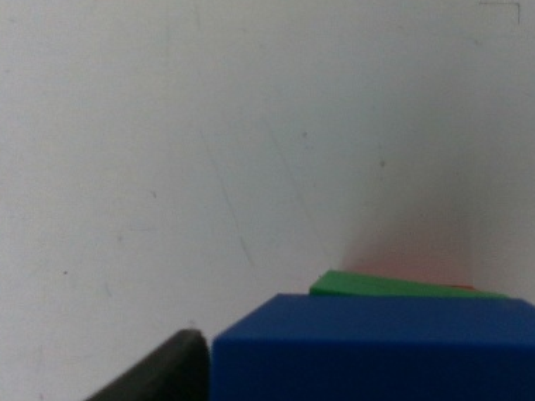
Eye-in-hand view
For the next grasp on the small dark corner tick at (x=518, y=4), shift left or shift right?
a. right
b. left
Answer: a.
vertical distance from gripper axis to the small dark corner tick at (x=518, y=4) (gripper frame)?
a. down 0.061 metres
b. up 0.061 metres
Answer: b.
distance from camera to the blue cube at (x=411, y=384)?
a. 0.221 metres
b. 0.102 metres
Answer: b.
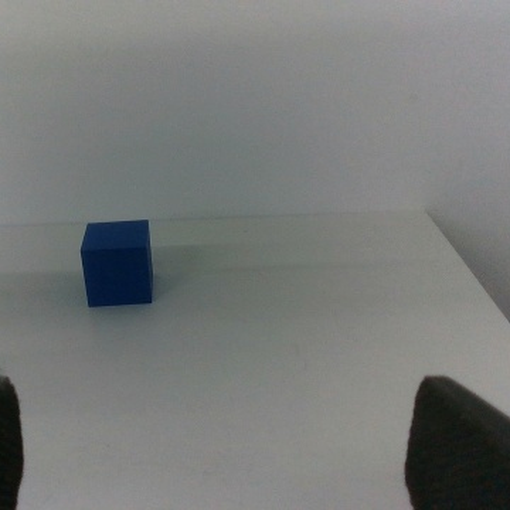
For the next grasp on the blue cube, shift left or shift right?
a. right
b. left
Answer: b.
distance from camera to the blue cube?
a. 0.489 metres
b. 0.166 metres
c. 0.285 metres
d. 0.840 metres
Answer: a.
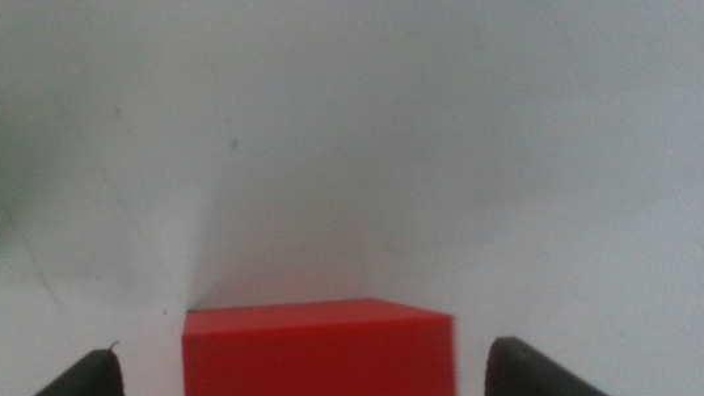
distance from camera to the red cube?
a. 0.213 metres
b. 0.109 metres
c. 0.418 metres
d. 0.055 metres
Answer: b.
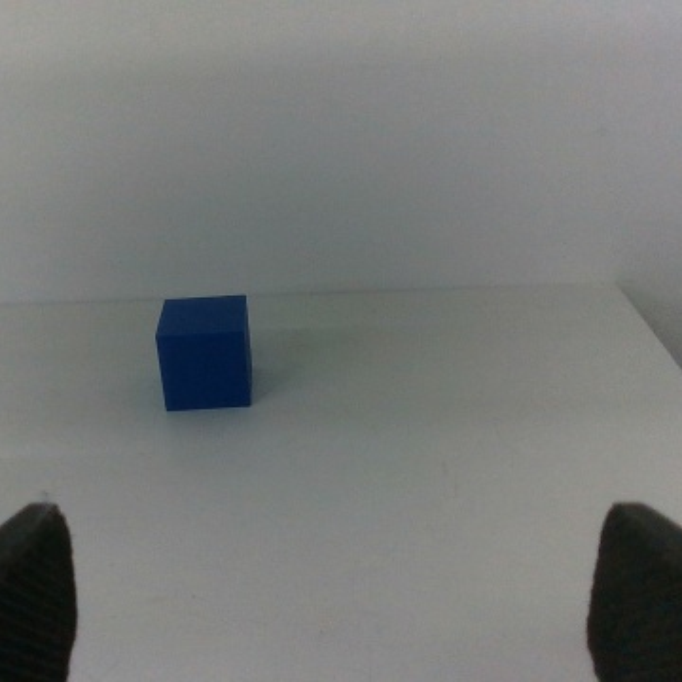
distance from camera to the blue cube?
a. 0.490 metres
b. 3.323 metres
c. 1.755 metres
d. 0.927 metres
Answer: a.
